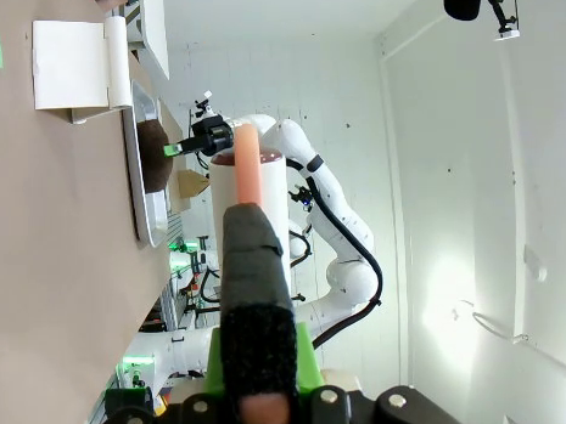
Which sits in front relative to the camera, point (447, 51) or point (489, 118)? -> point (489, 118)
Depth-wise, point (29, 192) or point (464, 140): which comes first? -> point (29, 192)
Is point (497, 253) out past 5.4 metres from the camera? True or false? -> False.
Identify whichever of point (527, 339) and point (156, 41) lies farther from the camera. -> point (527, 339)
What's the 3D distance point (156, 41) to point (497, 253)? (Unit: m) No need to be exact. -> 2.4
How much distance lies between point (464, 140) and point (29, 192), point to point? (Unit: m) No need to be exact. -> 3.1
